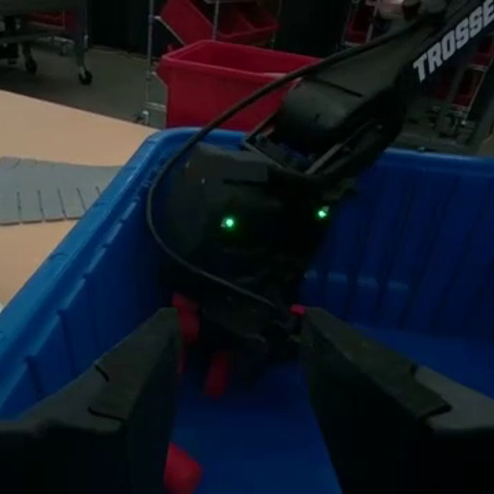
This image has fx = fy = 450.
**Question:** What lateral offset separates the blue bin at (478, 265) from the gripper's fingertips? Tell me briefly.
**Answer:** 23.2 cm right to line up with the blue bin at (478, 265).

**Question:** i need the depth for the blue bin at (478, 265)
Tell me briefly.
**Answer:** Roughly 38.8 cm from the viewpoint.

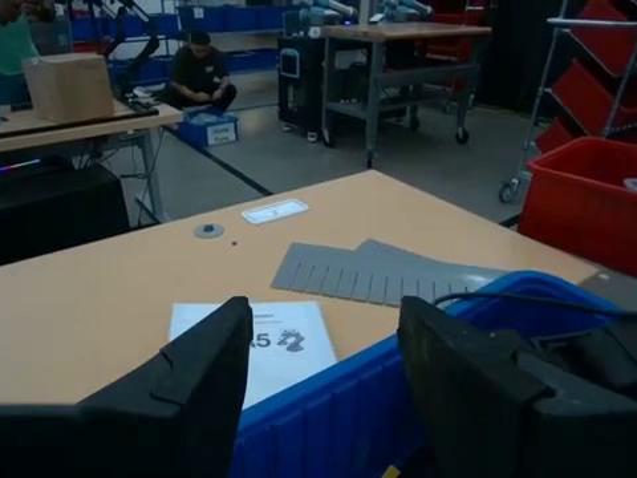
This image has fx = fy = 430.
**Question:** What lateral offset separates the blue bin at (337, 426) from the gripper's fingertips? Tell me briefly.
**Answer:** 3.6 cm right to line up with the blue bin at (337, 426).

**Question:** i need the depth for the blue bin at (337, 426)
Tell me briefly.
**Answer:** Roughly 42.0 cm from the viewpoint.

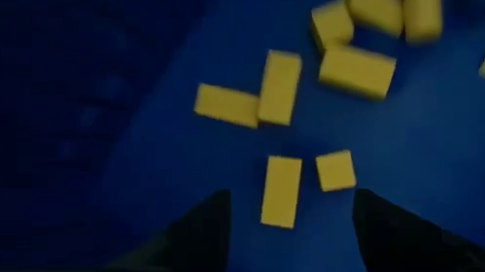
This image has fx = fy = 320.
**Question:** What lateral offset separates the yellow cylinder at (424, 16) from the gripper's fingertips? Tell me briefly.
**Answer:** 12.5 cm right to line up with the yellow cylinder at (424, 16).

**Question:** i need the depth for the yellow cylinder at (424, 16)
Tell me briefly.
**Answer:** Roughly 27.1 cm from the viewpoint.

